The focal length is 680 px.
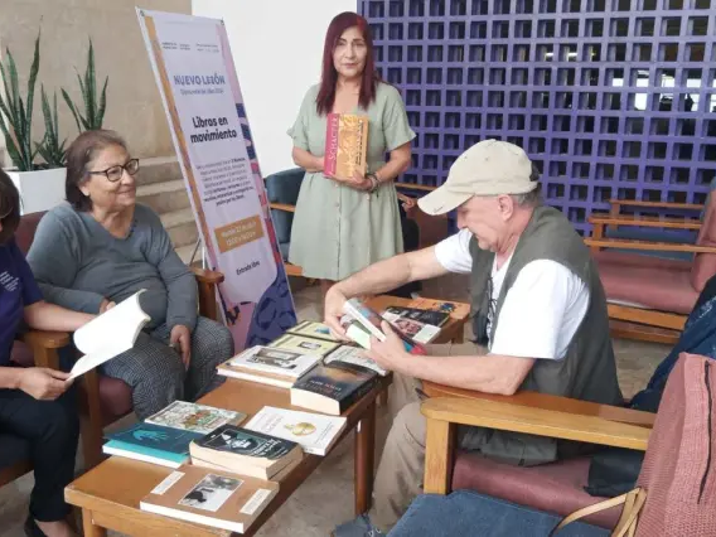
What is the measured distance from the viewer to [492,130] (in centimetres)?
463

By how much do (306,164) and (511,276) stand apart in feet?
5.30

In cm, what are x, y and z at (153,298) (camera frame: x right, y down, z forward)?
(-75, 11, 248)

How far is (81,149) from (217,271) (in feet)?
2.76

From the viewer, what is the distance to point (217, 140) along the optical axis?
309 cm

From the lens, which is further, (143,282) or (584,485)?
(143,282)

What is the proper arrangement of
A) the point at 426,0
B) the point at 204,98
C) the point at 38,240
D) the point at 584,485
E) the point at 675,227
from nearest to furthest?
the point at 584,485
the point at 38,240
the point at 204,98
the point at 675,227
the point at 426,0

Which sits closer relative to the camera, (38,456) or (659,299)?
(38,456)

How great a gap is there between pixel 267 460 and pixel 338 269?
1.69 metres

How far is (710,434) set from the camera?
985 mm

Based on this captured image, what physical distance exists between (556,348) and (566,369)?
8cm

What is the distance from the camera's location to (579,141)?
4.46 m

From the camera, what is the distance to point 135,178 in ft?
7.76

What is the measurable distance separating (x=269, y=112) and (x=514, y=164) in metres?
3.97

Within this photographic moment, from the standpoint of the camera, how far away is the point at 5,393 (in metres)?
1.87

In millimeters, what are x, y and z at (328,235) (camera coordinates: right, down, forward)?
(-134, -151, 3050)

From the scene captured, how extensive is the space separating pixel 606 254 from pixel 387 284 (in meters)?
2.08

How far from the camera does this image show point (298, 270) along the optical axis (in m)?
3.85

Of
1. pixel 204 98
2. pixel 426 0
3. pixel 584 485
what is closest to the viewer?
pixel 584 485

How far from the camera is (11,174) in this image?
3.30m

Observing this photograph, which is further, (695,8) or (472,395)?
(695,8)

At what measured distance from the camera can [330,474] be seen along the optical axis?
242 cm

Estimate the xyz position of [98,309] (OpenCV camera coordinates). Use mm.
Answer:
(-848, 134, 2221)
